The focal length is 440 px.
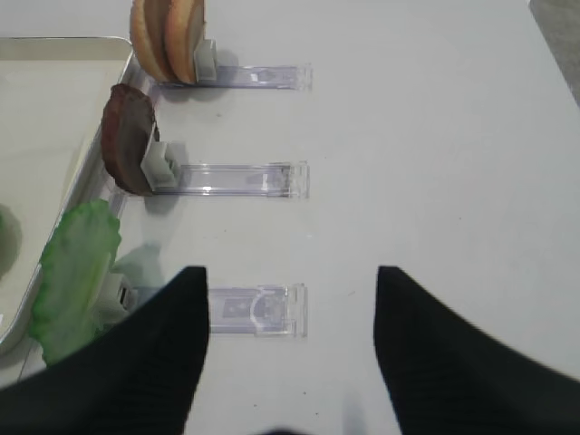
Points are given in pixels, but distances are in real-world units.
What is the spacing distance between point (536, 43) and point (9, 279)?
559 mm

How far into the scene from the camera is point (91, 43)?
45.2 centimetres

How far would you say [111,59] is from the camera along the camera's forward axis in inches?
18.10

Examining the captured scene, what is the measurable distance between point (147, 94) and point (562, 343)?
0.40m

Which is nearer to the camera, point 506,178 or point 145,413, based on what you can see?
point 145,413

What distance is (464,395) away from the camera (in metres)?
0.07

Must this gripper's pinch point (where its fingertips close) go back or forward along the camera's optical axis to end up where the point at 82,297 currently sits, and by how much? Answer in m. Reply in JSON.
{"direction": "forward", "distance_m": 0.127}

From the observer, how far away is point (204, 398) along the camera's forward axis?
0.890 ft

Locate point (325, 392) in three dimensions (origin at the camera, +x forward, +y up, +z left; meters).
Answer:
(0.275, -0.117, -0.021)

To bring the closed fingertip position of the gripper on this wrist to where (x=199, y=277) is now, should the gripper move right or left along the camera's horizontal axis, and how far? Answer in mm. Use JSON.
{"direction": "left", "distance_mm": 23}

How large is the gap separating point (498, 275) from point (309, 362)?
153mm

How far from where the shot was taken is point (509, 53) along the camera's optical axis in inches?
19.29

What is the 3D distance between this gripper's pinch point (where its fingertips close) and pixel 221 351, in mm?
184

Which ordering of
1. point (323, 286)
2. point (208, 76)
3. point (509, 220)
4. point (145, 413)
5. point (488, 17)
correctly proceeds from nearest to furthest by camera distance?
1. point (145, 413)
2. point (323, 286)
3. point (509, 220)
4. point (208, 76)
5. point (488, 17)

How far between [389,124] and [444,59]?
0.12 meters

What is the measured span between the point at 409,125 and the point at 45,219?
321mm

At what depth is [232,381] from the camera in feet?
0.91

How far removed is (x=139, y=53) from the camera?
384 mm

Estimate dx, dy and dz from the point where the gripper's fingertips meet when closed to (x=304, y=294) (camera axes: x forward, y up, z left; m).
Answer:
(0.191, -0.030, -0.008)

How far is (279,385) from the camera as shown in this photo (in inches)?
10.88

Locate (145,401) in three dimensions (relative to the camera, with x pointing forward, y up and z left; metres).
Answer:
(0.071, -0.031, 0.023)

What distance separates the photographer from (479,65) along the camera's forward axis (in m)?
0.48

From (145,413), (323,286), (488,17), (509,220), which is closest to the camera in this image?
(145,413)

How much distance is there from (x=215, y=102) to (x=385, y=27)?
0.23 meters

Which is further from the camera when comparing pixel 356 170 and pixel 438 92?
pixel 438 92

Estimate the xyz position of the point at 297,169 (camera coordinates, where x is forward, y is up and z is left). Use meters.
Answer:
(0.382, 0.029, -0.004)
